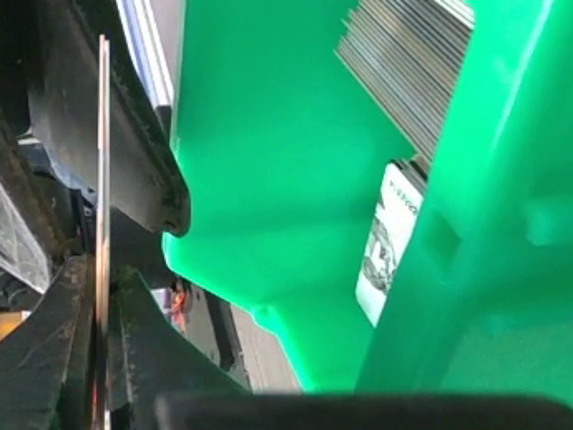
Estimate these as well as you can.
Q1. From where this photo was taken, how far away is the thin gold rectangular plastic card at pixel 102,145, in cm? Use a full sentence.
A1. Along the camera's viewing axis, the thin gold rectangular plastic card at pixel 102,145 is 14.5 cm out.

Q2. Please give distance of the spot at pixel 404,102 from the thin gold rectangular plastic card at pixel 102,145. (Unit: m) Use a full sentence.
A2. The distance from the spot at pixel 404,102 to the thin gold rectangular plastic card at pixel 102,145 is 0.064 m.

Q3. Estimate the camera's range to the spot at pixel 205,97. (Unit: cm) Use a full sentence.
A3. The z-distance from the camera to the spot at pixel 205,97 is 18.8 cm.

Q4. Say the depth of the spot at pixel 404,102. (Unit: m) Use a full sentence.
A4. The spot at pixel 404,102 has a depth from the camera of 0.159 m.

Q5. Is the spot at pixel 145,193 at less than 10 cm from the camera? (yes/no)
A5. No.

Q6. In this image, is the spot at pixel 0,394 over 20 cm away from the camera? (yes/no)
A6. No.

